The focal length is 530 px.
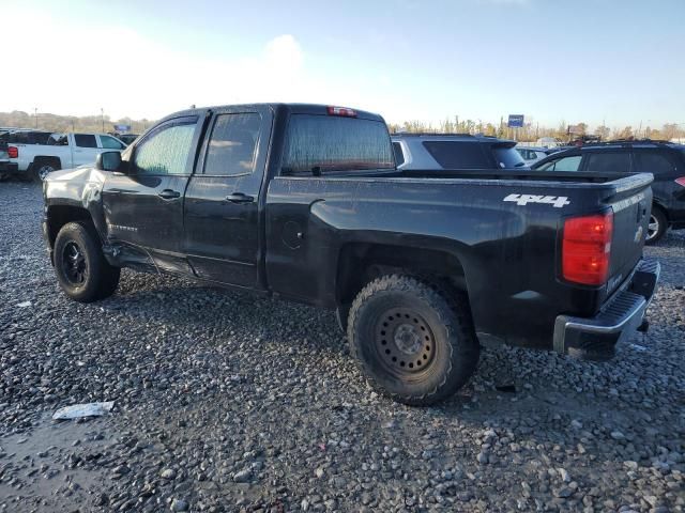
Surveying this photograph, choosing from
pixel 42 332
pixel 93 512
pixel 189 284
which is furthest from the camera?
pixel 189 284

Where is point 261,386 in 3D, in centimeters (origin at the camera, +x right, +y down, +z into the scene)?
(-57, 92, 375)

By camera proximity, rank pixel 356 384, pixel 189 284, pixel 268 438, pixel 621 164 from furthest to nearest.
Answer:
pixel 621 164, pixel 189 284, pixel 356 384, pixel 268 438

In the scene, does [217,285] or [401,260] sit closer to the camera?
[401,260]

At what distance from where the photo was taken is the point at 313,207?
3.63 m

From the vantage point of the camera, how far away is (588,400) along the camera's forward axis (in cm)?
356

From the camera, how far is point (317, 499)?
2.57 metres

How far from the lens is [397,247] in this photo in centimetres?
343

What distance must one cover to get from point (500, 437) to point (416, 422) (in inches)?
19.7

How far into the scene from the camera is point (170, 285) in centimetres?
608

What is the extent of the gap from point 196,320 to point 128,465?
2288mm

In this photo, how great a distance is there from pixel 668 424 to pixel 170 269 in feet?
12.9

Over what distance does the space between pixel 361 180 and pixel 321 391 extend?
1478 mm

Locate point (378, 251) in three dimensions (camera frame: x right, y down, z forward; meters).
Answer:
(0.24, -0.03, 3.55)

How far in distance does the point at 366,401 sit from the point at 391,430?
39 cm

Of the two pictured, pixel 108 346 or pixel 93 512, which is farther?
pixel 108 346

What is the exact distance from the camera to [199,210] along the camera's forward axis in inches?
169

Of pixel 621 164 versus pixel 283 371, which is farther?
pixel 621 164

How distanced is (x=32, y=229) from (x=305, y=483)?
976 cm

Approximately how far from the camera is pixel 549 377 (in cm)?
390

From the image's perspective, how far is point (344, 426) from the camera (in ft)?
10.6

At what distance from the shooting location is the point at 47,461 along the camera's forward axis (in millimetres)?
2881

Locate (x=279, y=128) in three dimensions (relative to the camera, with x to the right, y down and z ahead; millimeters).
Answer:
(-469, -959, 3977)
